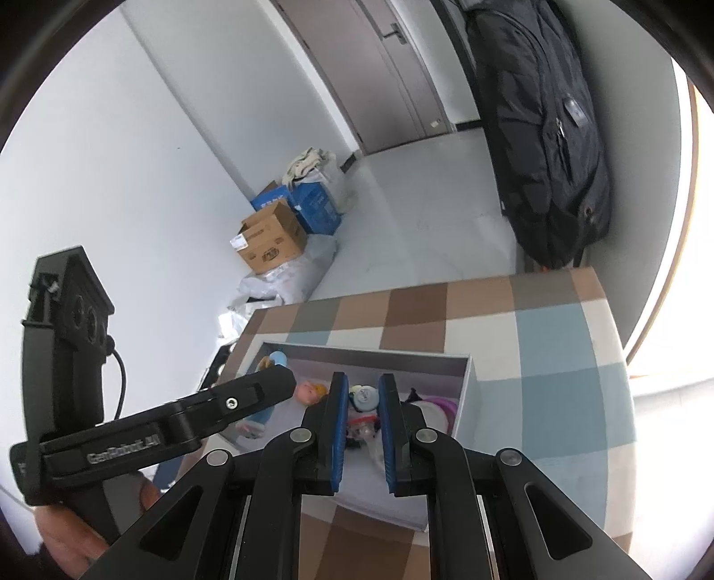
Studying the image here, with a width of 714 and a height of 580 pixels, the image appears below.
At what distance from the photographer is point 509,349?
0.643 ft

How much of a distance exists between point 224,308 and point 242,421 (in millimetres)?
1115

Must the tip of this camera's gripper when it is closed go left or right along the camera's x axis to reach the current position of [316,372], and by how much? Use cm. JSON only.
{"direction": "left", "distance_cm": 4.5}

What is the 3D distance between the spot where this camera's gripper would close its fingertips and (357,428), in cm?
7.6

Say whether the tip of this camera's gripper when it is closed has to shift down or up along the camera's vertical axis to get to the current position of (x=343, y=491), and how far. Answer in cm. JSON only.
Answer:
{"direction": "down", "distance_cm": 10.1}

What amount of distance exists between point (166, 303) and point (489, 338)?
1.085 metres

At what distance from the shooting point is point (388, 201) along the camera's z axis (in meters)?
1.421

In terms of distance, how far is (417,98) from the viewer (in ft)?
5.718

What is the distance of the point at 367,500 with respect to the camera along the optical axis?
16.4cm

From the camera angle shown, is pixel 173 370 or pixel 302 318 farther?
pixel 173 370

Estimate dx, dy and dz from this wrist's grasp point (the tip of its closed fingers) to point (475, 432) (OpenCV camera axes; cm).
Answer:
(7.6, 4.9, 3.8)

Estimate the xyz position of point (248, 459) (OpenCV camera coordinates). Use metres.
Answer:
(-0.036, 0.046, 0.071)

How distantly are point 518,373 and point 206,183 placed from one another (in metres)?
1.329

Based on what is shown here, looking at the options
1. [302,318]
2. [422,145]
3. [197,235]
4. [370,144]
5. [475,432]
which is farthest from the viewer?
[370,144]

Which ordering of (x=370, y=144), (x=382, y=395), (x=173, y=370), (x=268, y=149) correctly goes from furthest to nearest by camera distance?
(x=370, y=144) → (x=268, y=149) → (x=173, y=370) → (x=382, y=395)

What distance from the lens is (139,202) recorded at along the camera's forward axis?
0.730 meters

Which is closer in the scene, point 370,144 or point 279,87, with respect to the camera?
point 279,87

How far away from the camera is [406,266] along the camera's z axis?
39.61 inches

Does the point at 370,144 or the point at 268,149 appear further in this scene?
the point at 370,144

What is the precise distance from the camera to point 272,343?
23.4cm

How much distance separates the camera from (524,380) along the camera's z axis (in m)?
0.174

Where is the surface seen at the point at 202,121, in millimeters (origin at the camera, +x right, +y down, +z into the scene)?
(-805, -939, 947)

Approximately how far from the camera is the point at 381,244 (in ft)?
3.839

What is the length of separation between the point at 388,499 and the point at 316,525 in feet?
0.210

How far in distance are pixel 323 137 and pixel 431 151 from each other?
0.858m

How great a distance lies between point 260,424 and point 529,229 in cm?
43.8

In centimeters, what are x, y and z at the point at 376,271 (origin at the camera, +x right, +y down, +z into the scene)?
(4.8, -15.2, 106.4)
